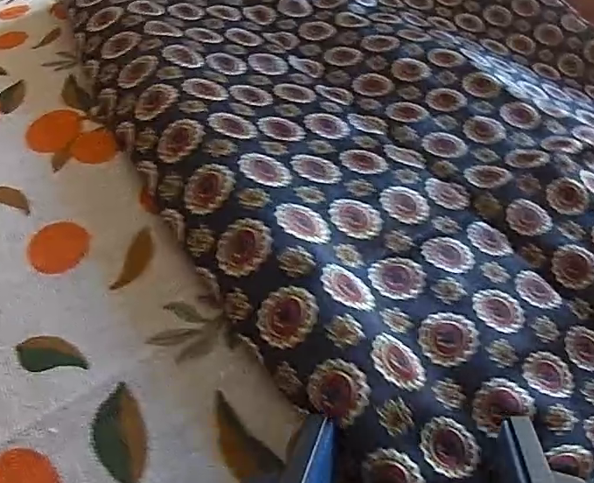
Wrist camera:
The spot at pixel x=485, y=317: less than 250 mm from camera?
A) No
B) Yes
B
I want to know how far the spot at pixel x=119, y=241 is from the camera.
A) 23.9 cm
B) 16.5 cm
B
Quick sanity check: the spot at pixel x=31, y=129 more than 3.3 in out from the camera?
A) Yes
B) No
A
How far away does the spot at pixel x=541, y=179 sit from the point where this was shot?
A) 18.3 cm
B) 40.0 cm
A
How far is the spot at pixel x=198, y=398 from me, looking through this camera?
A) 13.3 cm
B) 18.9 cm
A
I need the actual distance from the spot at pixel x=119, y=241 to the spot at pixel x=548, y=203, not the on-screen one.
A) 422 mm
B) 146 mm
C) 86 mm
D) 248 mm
B
